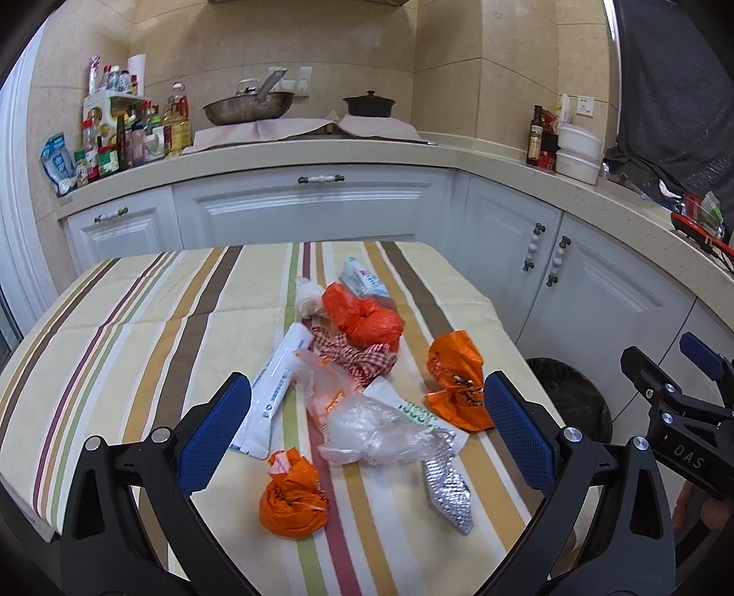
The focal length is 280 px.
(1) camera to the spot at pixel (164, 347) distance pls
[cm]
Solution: 25.6 centimeters
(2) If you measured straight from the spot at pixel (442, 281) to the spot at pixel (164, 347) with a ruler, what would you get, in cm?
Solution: 38.2 centimeters
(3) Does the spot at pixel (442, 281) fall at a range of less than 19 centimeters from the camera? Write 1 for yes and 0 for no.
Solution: 0
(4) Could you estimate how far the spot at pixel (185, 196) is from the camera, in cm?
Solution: 57.3 centimeters
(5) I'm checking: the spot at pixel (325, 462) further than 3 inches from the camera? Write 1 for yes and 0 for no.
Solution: 1
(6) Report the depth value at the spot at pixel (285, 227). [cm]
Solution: 71.1 centimeters
